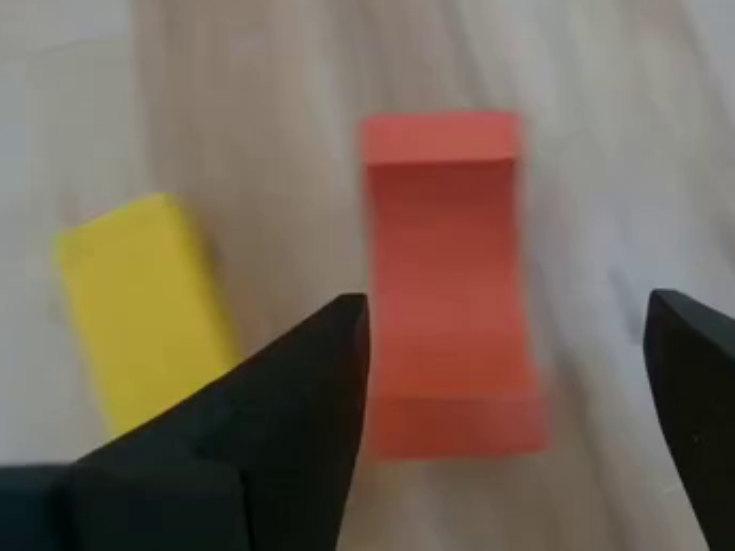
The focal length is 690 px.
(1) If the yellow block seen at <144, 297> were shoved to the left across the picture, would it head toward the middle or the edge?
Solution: the edge
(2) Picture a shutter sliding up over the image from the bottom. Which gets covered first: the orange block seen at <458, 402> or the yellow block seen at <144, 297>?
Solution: the orange block
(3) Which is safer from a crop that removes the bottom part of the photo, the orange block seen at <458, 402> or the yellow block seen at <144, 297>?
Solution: the yellow block
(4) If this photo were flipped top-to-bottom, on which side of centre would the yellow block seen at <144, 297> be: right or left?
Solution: left
